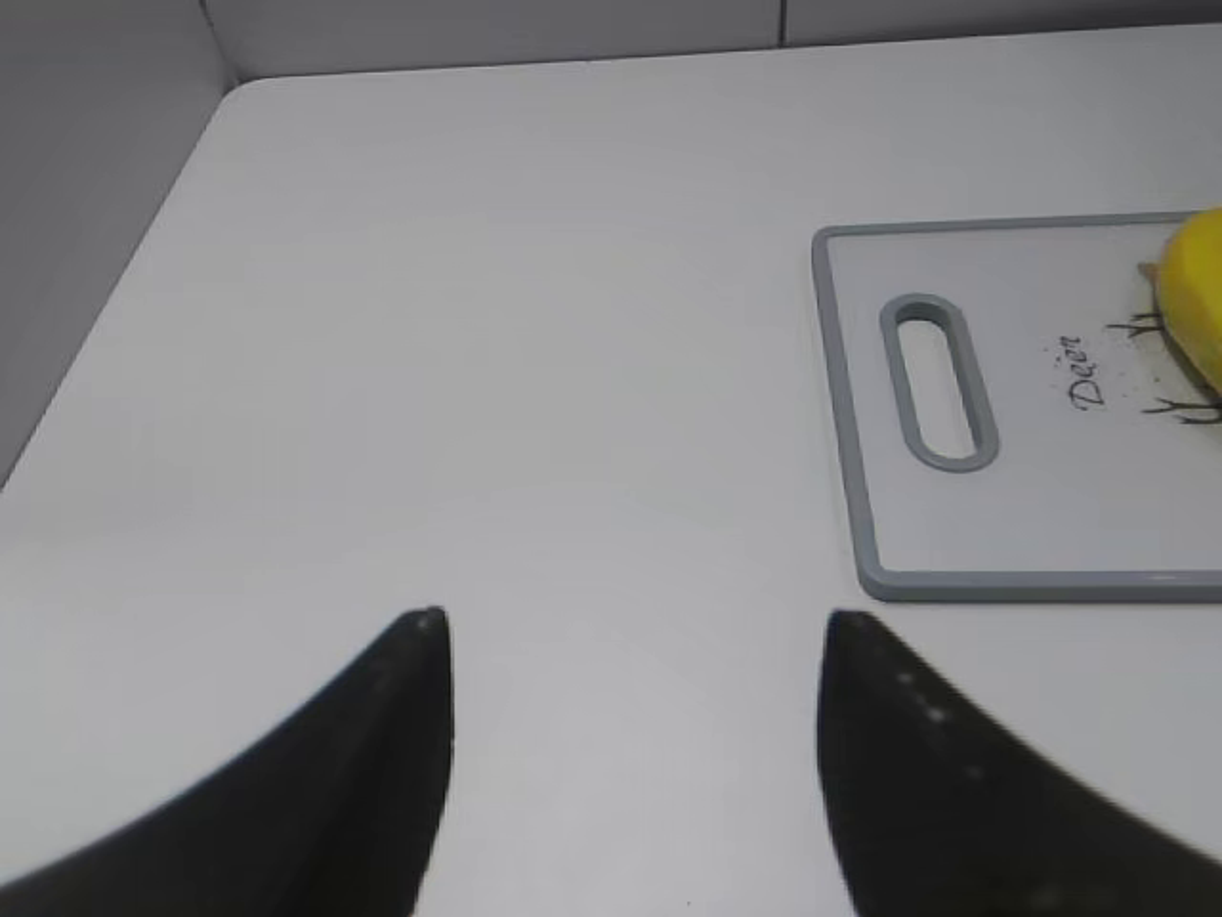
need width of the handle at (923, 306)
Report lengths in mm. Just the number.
41

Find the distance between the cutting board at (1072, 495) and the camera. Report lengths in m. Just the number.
0.389

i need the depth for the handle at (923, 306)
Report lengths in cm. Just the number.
46.7

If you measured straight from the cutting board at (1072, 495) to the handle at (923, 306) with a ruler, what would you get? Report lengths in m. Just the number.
0.123

